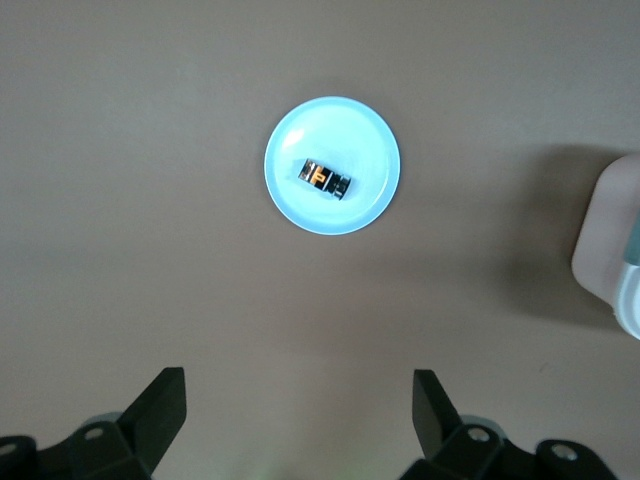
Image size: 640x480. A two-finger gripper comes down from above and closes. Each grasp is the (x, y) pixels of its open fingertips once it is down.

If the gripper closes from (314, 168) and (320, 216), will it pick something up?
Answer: No

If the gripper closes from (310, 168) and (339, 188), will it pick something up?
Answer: No

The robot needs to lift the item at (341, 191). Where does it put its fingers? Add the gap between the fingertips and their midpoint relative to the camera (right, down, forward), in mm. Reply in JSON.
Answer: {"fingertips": [[317, 194], [333, 162]], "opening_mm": 50, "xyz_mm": [3, -92, 544]}

